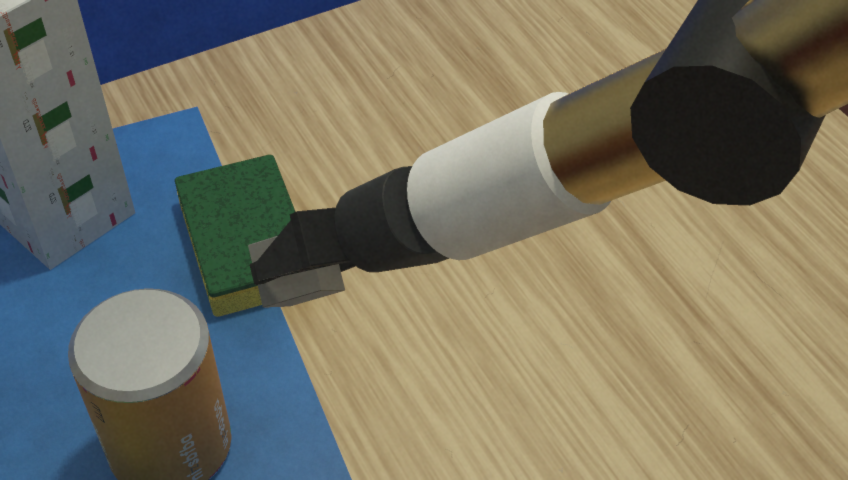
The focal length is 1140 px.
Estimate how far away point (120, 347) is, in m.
0.599
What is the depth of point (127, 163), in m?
0.841
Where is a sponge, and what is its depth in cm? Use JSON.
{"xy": [231, 224], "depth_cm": 76.6}
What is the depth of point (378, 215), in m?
0.453
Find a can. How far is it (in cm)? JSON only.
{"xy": [152, 386], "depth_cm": 58.3}
